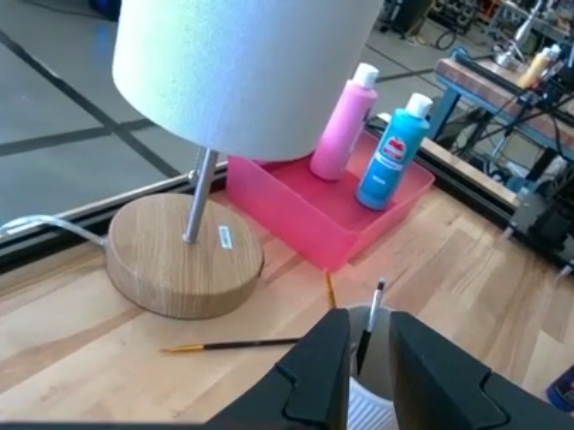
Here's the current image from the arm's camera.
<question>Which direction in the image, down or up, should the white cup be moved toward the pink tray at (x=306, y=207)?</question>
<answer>up</answer>
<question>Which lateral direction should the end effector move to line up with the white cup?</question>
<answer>right</answer>
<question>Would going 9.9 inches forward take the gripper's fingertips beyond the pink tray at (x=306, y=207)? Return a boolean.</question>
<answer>false</answer>
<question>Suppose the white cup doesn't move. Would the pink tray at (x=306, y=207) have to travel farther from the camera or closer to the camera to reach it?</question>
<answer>closer</answer>
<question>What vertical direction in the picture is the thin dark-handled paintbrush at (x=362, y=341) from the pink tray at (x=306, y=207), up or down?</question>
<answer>down</answer>
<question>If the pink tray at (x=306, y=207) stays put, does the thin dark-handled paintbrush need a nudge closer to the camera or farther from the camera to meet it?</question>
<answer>farther</answer>
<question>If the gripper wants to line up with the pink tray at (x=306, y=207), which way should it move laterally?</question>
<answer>left</answer>
